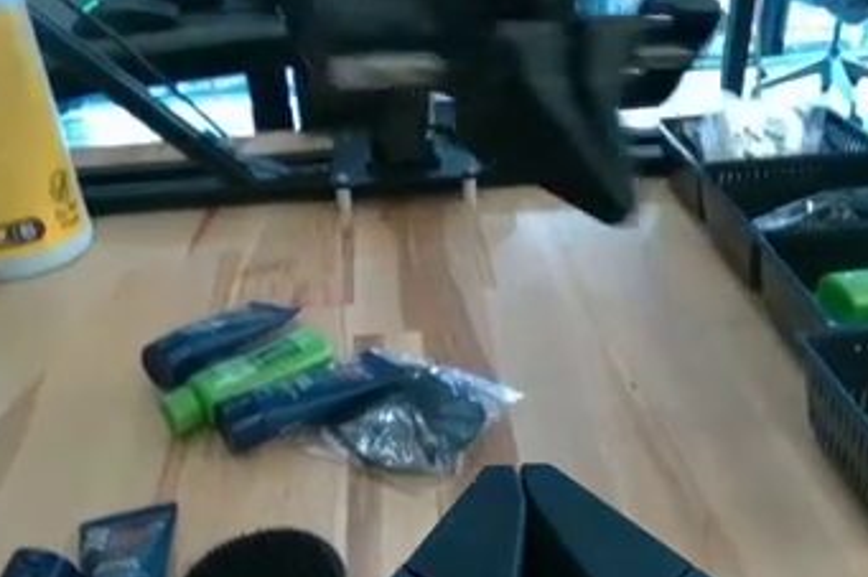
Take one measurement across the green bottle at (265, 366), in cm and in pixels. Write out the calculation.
Actual size ≈ 9.7 cm
Edges: (167, 416), (321, 338)
Size in the image = sqrt((321 - 167)^2 + (416 - 338)^2) = 173 px
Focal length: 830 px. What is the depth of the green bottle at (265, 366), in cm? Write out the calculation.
Depth = focal length * actual size / size in the image = 830 * 9.7 / 173 = 46.5 cm
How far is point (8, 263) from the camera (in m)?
0.603
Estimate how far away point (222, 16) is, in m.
1.026
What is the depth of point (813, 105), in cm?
66.4
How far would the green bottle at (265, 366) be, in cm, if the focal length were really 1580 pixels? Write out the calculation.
Depth = focal length * actual size / size in the image = 1580 * 9.7 / 173 = 88.6 cm
